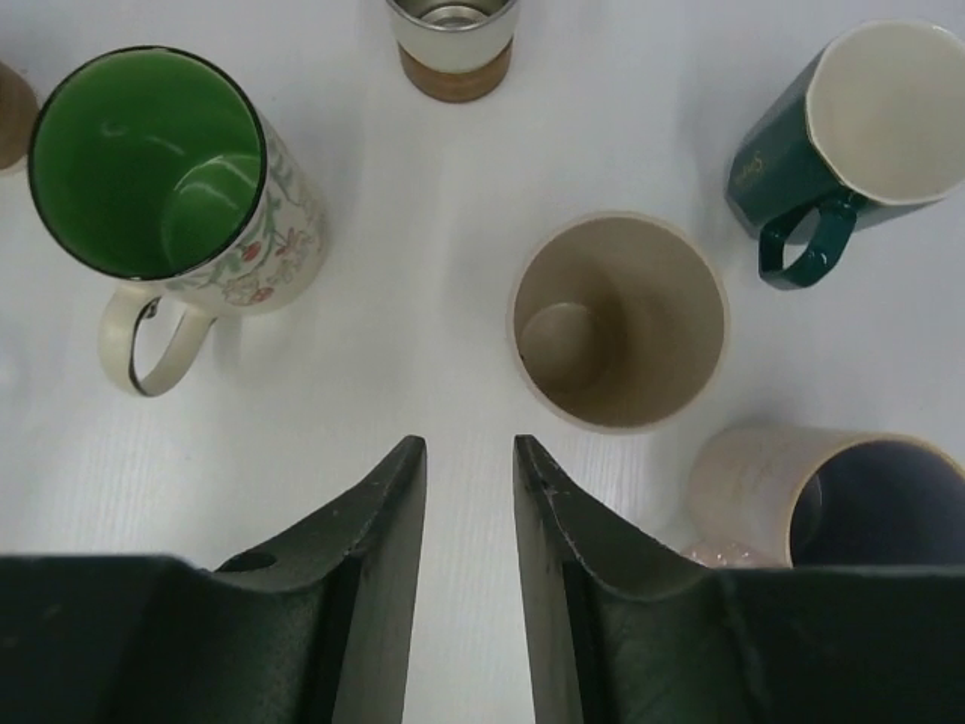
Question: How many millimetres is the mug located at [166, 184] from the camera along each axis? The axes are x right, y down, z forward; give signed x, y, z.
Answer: (-175, -101, 324)

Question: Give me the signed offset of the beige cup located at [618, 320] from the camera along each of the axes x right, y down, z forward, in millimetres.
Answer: (78, -27, 338)

